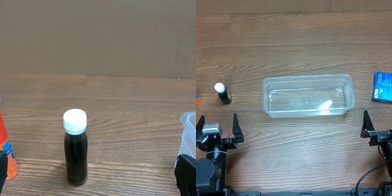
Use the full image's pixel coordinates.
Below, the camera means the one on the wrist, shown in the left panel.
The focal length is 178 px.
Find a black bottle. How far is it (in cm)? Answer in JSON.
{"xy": [76, 146], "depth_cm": 22.0}
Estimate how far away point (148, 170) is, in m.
0.28
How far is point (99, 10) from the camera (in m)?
0.51
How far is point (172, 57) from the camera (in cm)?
56.5
